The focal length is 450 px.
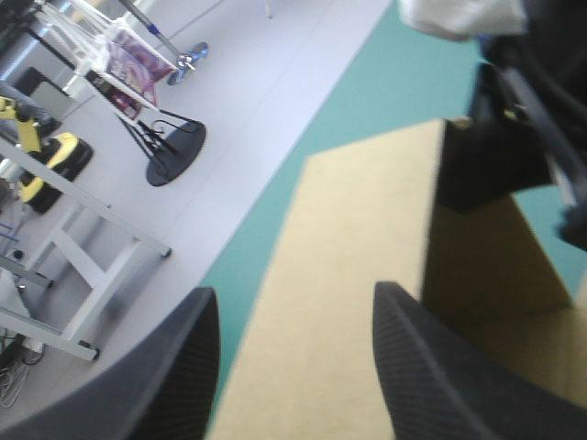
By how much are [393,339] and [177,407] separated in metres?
0.046

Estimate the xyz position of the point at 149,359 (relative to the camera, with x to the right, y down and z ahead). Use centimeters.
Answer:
(-2.5, 2.9, 8.3)

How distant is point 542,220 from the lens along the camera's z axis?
0.377m

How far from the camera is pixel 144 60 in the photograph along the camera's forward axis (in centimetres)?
290.2

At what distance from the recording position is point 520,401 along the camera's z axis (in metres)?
0.066

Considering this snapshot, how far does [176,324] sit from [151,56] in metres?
3.064

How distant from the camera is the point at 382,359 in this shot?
0.358 feet

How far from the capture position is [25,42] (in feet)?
17.089

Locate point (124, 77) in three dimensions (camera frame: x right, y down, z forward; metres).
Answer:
(-0.963, -0.701, 2.659)

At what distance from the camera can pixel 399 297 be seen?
104mm

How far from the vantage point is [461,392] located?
6.9 cm

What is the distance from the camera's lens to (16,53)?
202.29 inches

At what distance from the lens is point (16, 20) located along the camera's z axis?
262.2 cm

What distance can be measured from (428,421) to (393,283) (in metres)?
0.040

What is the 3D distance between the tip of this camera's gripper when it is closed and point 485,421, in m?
0.064

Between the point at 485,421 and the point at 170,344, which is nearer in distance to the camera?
the point at 485,421

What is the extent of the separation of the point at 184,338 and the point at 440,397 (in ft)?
0.159

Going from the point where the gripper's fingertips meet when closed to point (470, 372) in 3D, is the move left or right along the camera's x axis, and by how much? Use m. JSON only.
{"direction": "right", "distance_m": 0.028}

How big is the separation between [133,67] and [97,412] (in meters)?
2.996

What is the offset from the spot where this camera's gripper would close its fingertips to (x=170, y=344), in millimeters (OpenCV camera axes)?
(-25, -3, -32)

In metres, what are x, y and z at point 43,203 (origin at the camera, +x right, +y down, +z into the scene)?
(-2.402, 0.054, 4.468)
